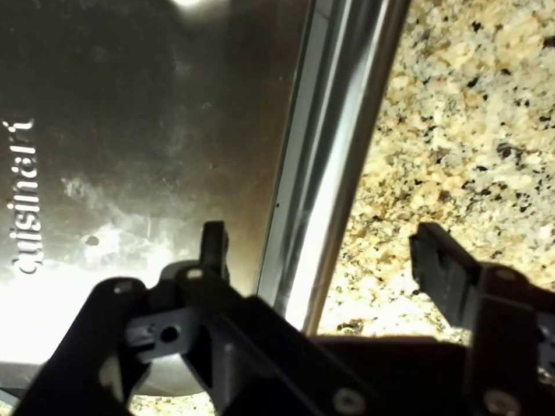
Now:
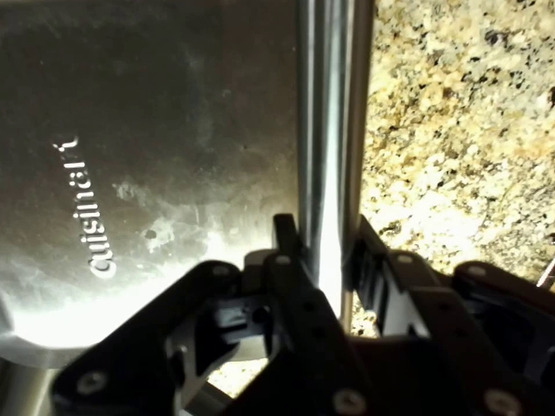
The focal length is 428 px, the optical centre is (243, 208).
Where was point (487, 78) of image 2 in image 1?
[491, 192]
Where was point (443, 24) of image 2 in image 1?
[455, 122]
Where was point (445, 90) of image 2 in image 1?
[442, 192]
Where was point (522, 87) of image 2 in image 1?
[526, 211]
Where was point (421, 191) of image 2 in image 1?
[393, 294]
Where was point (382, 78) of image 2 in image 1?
[377, 162]
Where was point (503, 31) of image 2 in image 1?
[518, 146]
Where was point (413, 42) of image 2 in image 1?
[418, 133]
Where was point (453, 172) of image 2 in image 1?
hidden
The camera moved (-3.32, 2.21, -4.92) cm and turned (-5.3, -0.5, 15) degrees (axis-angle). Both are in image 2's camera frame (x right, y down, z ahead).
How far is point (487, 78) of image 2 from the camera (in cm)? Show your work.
Match in image 1: (491, 192)
Lens distortion: small
Without the rotation = (491, 192) rotated by (5.3, 0.5, -15) degrees = (482, 87)
Parallax in y = 87 - 78 = 9 px, too small to triangulate
Depth by eye ≈ 39.9 cm
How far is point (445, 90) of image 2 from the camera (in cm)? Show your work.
Match in image 1: (442, 192)
Lens distortion: small
Without the rotation = (442, 192) rotated by (5.3, 0.5, -15) degrees = (433, 100)
Parallax in x = 433 - 445 = -12 px
Pixels from centre = 433 - 243 = 190 px
Depth = (focal length × move right - pixels from centre × move ahead) / parallax = (428 × (-3.32) - 190 × (-4.92)) / (-12) = (-1420.96 - (-934.8)) / (-12) = -486.16 / (-12) = 40.5 cm
